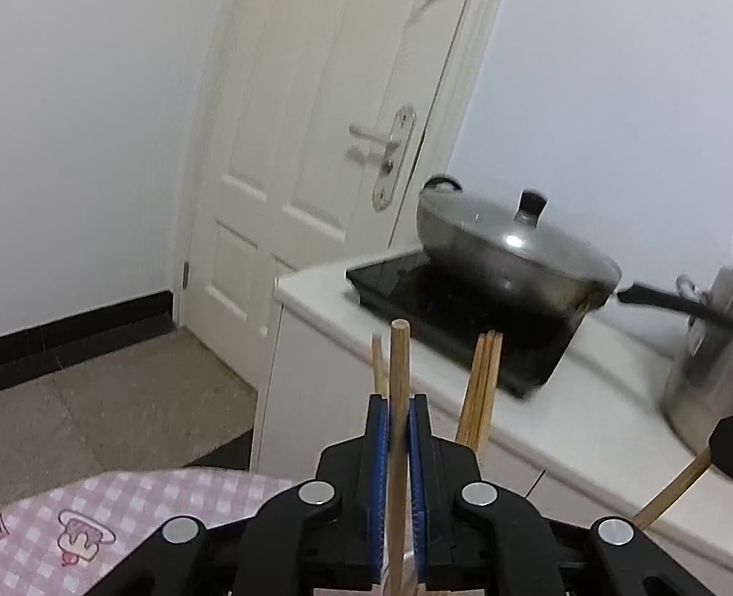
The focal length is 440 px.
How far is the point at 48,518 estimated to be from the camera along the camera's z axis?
0.825ft

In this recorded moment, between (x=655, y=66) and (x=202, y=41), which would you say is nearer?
(x=655, y=66)

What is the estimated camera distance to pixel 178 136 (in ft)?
4.506

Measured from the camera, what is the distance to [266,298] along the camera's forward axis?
1.339m

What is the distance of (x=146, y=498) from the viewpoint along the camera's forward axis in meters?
0.311

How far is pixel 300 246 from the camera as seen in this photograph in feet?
3.952

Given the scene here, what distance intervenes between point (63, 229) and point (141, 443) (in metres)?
0.726

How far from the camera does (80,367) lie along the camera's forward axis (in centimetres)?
129.4

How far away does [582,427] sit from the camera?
17.64 inches

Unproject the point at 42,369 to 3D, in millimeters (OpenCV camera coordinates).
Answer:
(-1120, 243, 1201)

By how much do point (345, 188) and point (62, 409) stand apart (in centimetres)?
109.5

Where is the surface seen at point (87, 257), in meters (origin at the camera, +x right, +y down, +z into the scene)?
(-0.970, -0.139, 1.307)

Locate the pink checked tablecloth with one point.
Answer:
(3, 579)

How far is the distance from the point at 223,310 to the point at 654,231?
1328 millimetres

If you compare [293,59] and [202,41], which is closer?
[293,59]

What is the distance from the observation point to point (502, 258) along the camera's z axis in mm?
492

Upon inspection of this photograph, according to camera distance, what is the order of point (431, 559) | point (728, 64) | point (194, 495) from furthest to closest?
1. point (728, 64)
2. point (194, 495)
3. point (431, 559)

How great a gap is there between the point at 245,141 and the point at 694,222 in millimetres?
1198
